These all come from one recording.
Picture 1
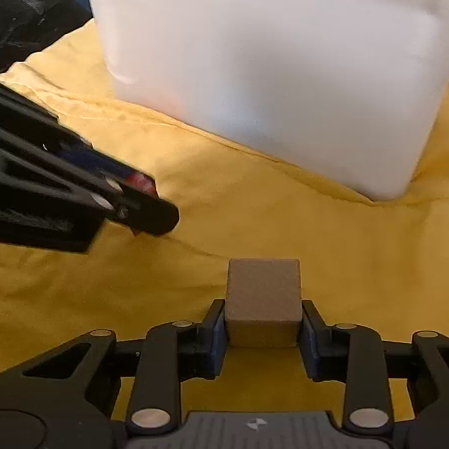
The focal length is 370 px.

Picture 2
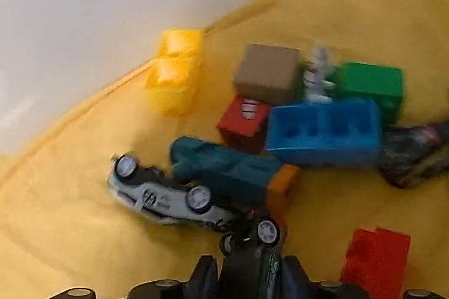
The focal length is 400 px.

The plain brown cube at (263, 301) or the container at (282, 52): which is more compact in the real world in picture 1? The plain brown cube
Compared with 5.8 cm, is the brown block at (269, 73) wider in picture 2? No
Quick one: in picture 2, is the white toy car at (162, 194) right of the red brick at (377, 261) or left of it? Left
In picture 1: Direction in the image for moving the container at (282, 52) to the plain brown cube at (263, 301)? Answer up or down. Down
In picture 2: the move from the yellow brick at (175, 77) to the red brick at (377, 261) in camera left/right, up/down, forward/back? Right 8.5 cm, then down 8.2 cm, then back 6.3 cm
